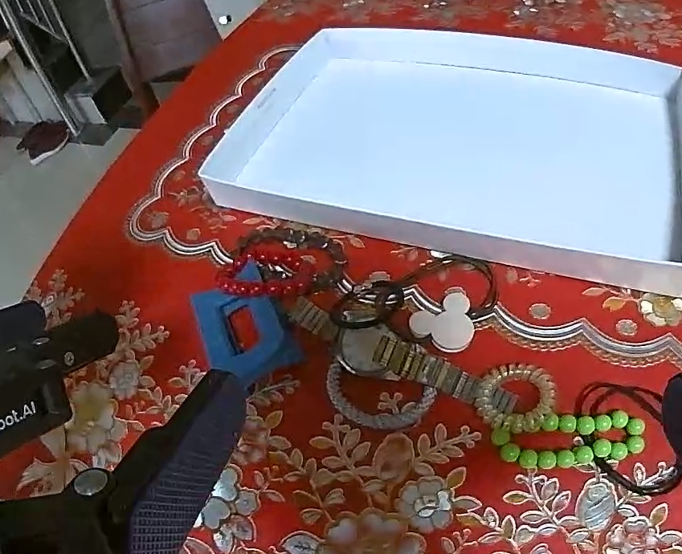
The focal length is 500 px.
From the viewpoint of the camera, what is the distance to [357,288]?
296 mm

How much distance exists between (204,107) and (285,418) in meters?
0.334

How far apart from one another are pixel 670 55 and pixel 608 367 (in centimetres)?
33.7

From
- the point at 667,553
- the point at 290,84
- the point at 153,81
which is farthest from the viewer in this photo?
the point at 153,81

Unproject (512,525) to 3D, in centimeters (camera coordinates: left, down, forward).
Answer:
(-7.5, 12.1, 20.5)

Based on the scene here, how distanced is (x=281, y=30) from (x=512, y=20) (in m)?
0.266

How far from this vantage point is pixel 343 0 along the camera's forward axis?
1.789 ft

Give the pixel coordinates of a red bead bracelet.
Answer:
[258,279]

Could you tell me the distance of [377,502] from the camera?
0.753ft

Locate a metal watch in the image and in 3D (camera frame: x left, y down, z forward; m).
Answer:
(394, 356), at (-0.027, 0.041, 0.253)

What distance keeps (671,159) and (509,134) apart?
0.407ft

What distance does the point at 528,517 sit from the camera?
20.5cm

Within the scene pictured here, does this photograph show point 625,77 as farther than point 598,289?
Yes

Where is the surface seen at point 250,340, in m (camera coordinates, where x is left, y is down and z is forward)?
(0.056, 0.039, 0.299)

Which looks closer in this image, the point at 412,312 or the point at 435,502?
the point at 435,502

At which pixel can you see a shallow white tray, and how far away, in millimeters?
(443,235), 284 millimeters

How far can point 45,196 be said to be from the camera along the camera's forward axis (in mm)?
1886

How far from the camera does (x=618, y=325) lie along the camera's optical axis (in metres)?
0.244

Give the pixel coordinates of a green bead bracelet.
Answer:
(563,440)

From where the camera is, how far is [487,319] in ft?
0.883

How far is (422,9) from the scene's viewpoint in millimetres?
491
